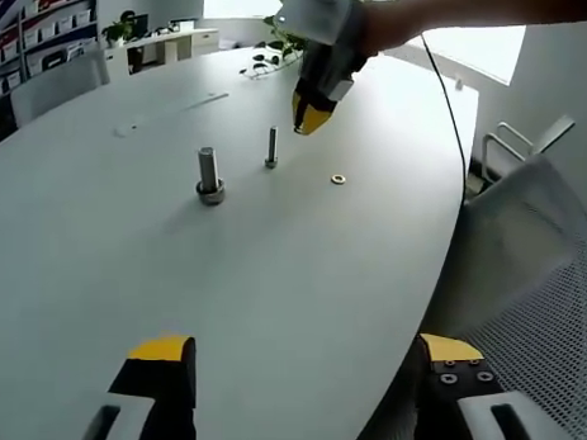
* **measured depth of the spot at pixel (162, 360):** 0.084 meters
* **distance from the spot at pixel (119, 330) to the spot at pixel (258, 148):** 0.328 meters
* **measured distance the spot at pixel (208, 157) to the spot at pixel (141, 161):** 0.182 meters
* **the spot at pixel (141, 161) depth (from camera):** 0.376 meters
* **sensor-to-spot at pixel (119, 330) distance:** 0.188 meters
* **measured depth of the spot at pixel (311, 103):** 0.303 meters
